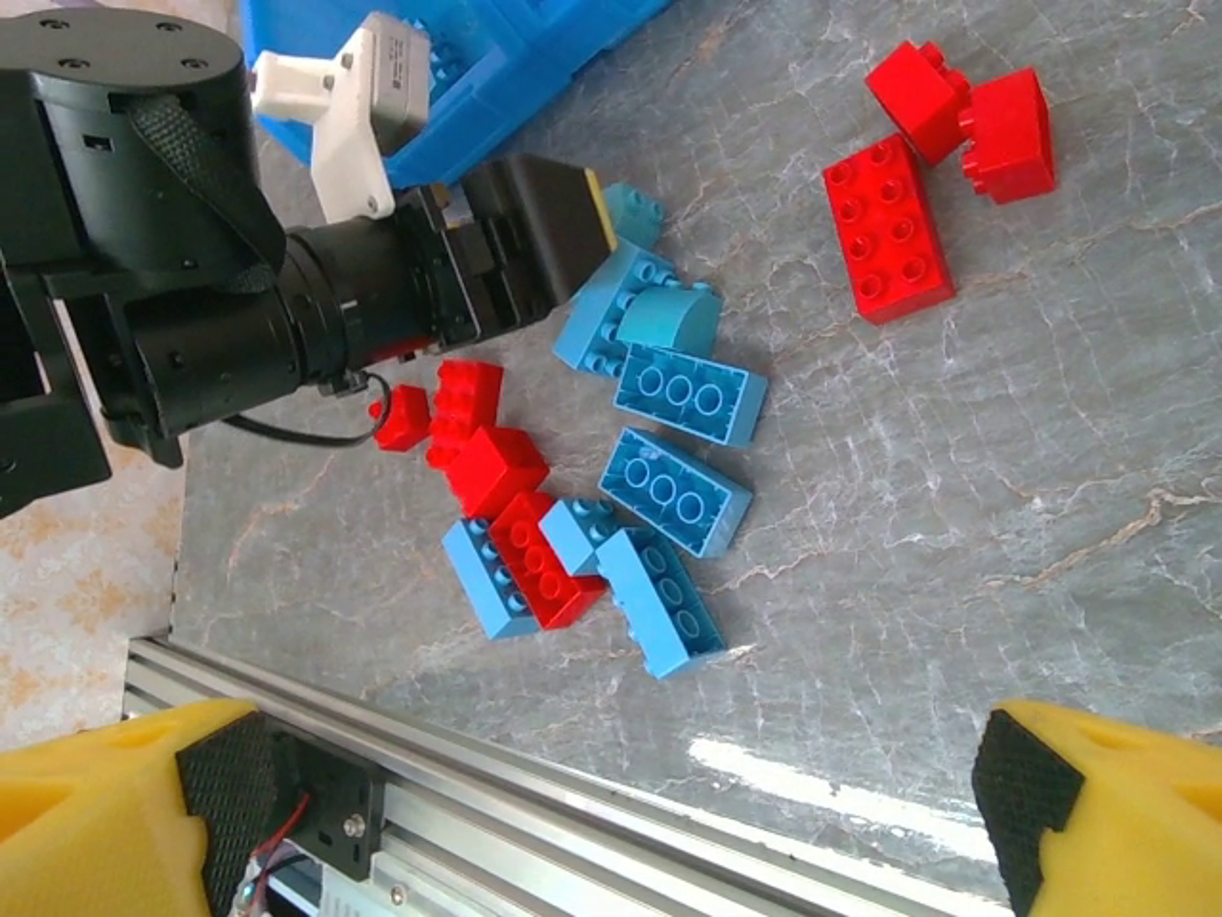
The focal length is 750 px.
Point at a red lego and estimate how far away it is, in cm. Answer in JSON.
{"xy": [875, 191], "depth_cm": 28.2}
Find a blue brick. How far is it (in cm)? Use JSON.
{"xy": [499, 602], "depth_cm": 36.9}
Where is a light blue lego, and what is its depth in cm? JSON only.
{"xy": [690, 501], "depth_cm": 32.2}
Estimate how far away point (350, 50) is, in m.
0.286
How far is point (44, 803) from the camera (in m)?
0.069
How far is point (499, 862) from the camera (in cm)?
39.9
